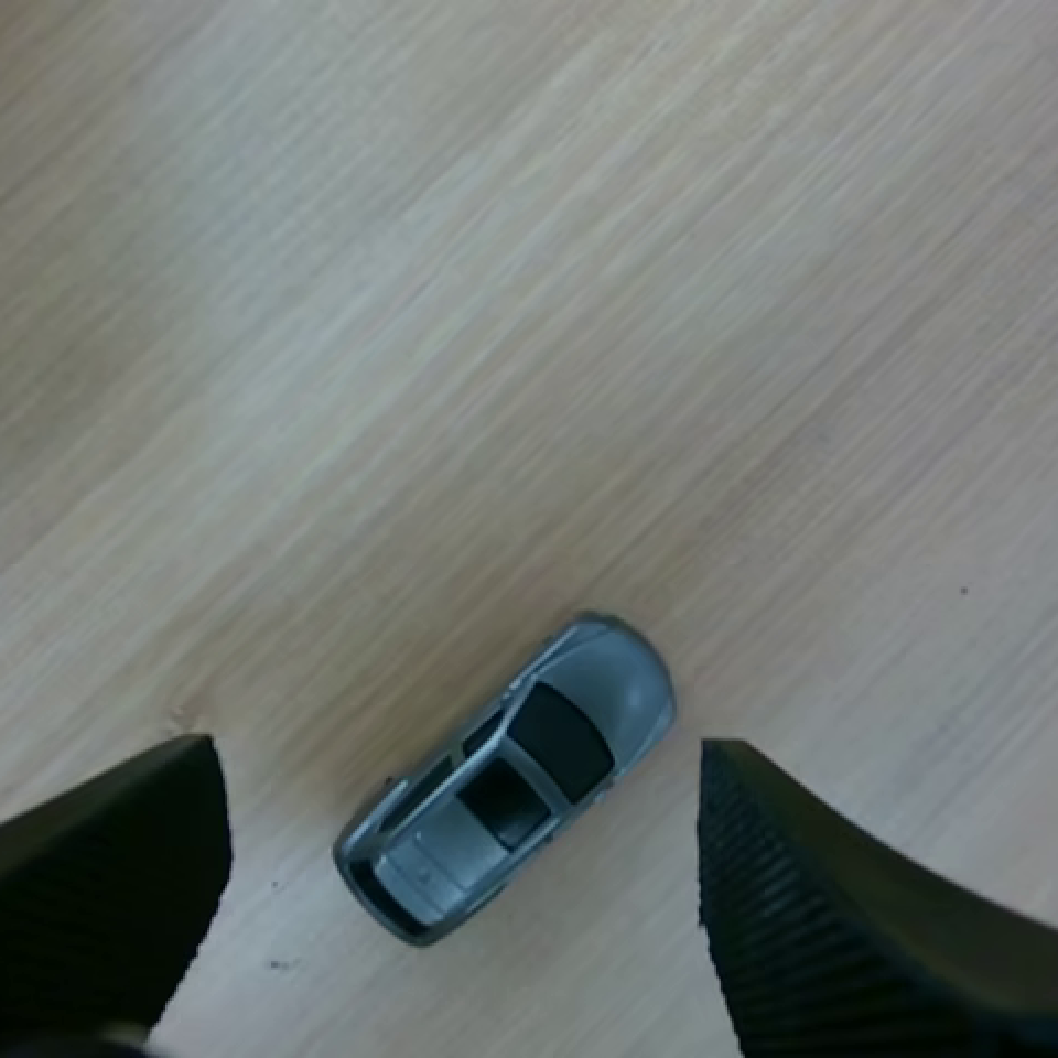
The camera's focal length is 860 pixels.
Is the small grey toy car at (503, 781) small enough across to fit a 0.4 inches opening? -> No.
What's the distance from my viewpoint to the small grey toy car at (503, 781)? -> 0.140 metres.
